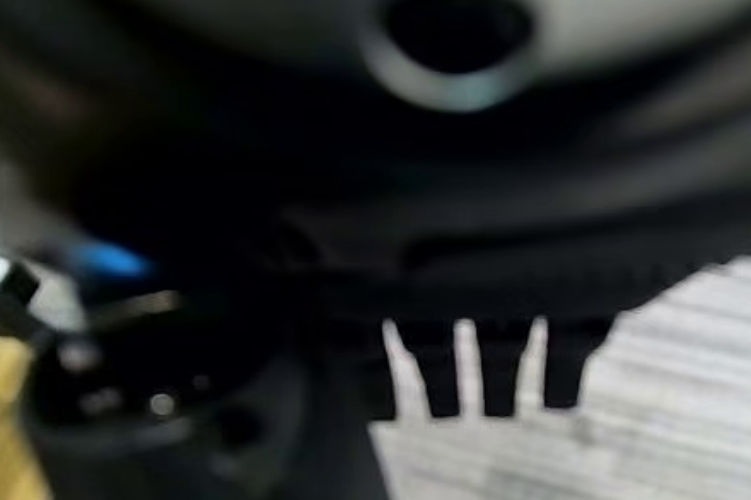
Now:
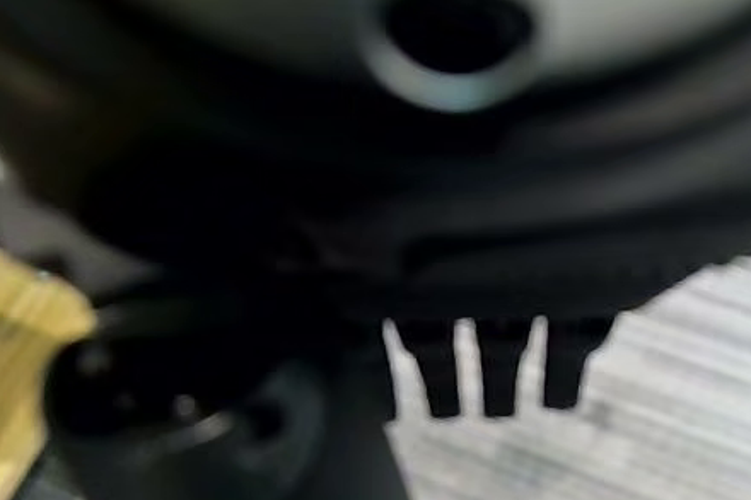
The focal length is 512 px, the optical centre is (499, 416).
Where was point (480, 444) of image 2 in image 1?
[470, 472]
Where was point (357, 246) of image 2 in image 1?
on the gripper
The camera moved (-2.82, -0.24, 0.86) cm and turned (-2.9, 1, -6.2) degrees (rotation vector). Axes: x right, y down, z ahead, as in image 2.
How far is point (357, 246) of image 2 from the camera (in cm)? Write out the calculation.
In image 1: it moves with the camera, so can't triangulate
Depth ≈ 5.9 cm
